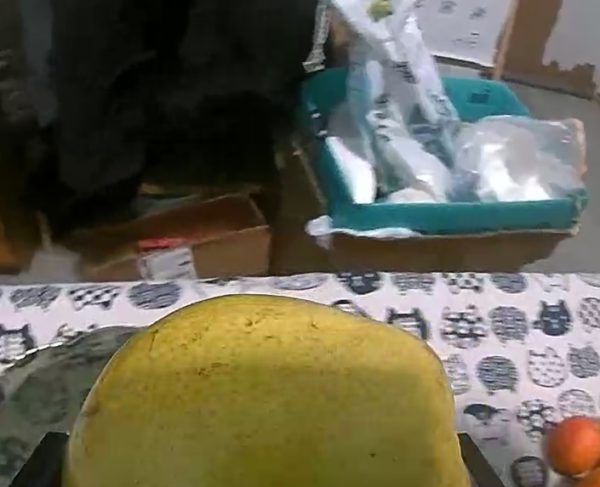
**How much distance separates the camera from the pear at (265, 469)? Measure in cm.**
Estimated at 6.9 cm.

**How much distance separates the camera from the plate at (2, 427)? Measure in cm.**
Estimated at 30.9 cm.

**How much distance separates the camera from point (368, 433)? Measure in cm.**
Estimated at 7.3 cm.

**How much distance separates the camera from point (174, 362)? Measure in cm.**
Estimated at 8.0 cm.

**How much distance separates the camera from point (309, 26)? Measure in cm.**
Estimated at 56.4 cm.

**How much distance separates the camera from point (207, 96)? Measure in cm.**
Estimated at 61.8 cm.

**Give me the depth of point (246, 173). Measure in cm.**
Depth: 82.8 cm.

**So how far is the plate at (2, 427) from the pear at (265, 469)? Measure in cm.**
About 33.0 cm, straight-line.

